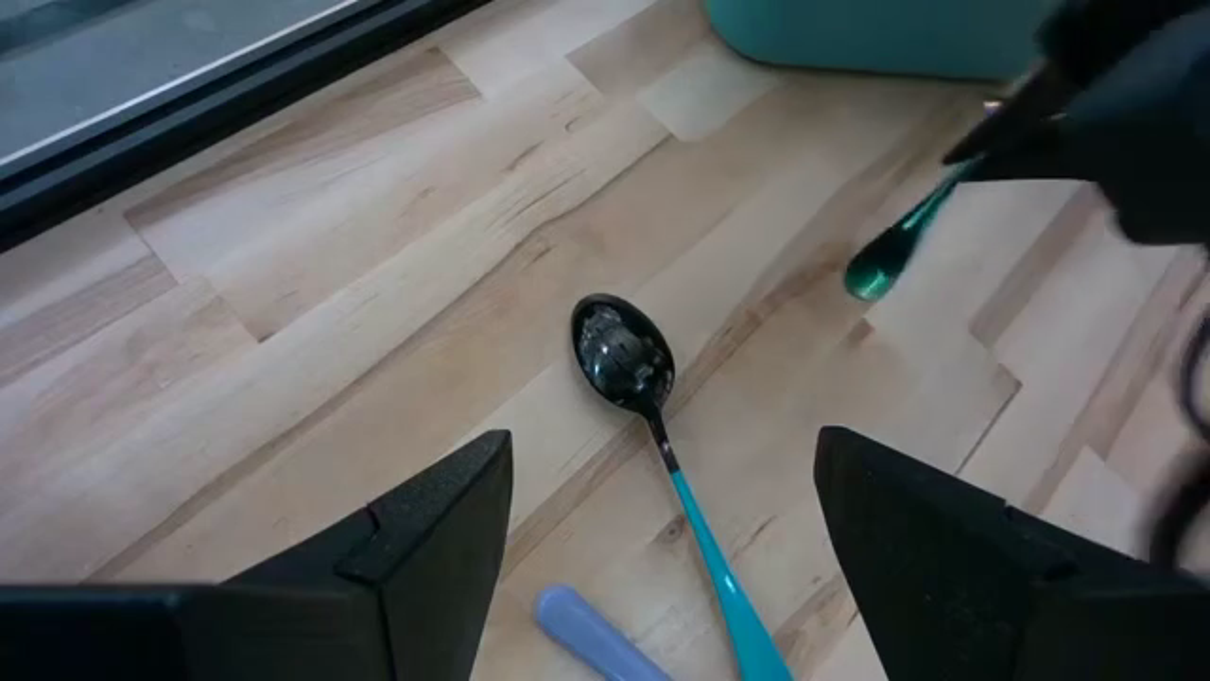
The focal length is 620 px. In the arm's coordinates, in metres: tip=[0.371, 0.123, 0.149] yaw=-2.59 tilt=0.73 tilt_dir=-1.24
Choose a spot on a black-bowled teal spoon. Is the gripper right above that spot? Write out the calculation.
Black-bowled teal spoon: at (624, 352)
Where the gripper would land: (561, 525)
Error right in the image ~ 0.026 m
Error up in the image ~ 0.074 m
Image right, in the arm's axes = (cos(yaw), sin(yaw)) = (cos(-2.59), sin(-2.59)) = (-0.852, -0.524)
Image up, in the arm's axes = (-sin(yaw), cos(yaw)) = (0.524, -0.852)
Move = error right * image right + error up * image up = 0.026 * (-0.852, -0.524) + 0.074 * (0.524, -0.852) = (0.017, -0.077) m
New position = tip + move = (0.371, 0.123) + (0.017, -0.077) = (0.388, 0.046) m
Distance to move = sqrt(0.017**2 + (-0.077)**2) = 0.079 m
Lined up (within 0.02 m)? 0.079 >= 0.02, so no
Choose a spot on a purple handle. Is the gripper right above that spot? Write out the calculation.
Purple handle: at (573, 623)
Where the gripper would land: (561, 525)
Error right in the image ~ 0.006 m
Error up in the image ~ -0.038 m
Image right, in the arm's axes = (cos(yaw), sin(yaw)) = (cos(-2.59), sin(-2.59)) = (-0.852, -0.524)
Image up, in the arm's axes = (-sin(yaw), cos(yaw)) = (0.524, -0.852)
Move = error right * image right + error up * image up = 0.006 * (-0.852, -0.524) + (-0.038) * (0.524, -0.852) = (-0.025, 0.029) m
New position = tip + move = (0.371, 0.123) + (-0.025, 0.029) = (0.346, 0.152) m
Distance to move = sqrt((-0.025)**2 + 0.029**2) = 0.038 m
Lined up (within 0.02 m)? 0.038 >= 0.02, so no
